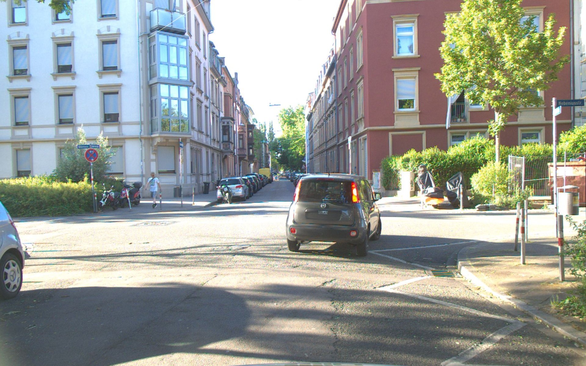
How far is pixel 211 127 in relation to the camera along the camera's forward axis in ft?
153

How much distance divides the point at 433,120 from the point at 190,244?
22119 mm

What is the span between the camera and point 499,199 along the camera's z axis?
19625 mm

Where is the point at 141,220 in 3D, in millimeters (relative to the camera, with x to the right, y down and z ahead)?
(-5421, 1338, 17059)

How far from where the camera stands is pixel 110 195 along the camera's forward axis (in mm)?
22778

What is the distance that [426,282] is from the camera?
7257 millimetres

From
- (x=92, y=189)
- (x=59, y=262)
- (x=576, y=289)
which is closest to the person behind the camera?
(x=576, y=289)

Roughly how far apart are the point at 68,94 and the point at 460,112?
26852 millimetres

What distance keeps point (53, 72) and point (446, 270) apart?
32.2 metres

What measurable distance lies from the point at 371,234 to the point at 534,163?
56.1ft

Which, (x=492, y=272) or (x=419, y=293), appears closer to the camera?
(x=419, y=293)

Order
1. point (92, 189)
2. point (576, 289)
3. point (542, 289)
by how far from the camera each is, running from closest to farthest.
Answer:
point (576, 289)
point (542, 289)
point (92, 189)

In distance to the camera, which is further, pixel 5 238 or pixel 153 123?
pixel 153 123

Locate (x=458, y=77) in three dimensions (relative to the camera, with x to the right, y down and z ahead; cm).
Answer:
(705, -426, 2157)

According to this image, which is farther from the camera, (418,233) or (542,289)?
(418,233)

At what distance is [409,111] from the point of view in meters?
30.0

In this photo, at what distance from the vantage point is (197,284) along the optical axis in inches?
273

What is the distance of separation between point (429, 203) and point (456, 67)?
5566mm

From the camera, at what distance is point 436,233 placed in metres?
12.6

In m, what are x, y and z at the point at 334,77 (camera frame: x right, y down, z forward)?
(3.62, -9.72, 48.88)

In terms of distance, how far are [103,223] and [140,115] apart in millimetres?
17007

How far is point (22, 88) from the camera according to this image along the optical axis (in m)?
33.3

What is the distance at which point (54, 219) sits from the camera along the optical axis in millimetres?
19205
